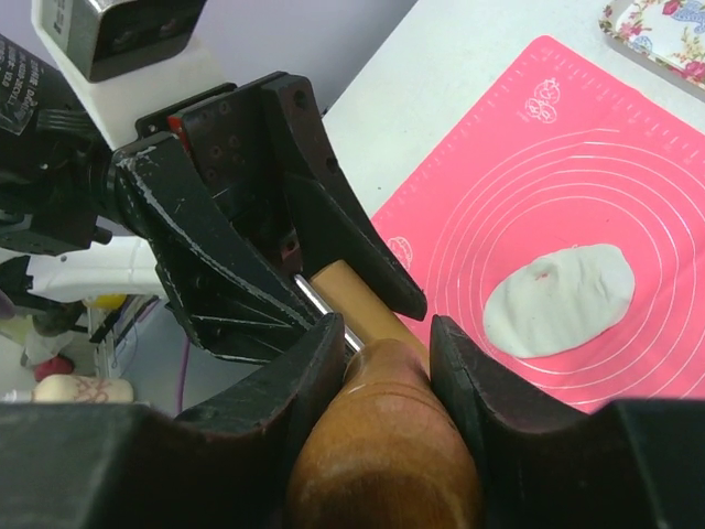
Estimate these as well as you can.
(1) If a lamp at the camera lit two equally pale objects, which would get more light, the dough located at x=560, y=300 or the wooden rolling pin located at x=384, y=474?
Solution: The wooden rolling pin
(2) Which answer, right or left, is the true side of the gripper where the dough located at x=560, y=300 sits in the camera view?
Solution: Right
(3) If this photo were rotated 90 degrees counterclockwise, would the dough located at x=560, y=300 end up above or below the wooden rolling pin located at x=384, y=474?
Solution: Above
(4) If both were the same real size, which would look bigger in the photo: the dough located at x=560, y=300 or the wooden rolling pin located at x=384, y=474?
Solution: The wooden rolling pin
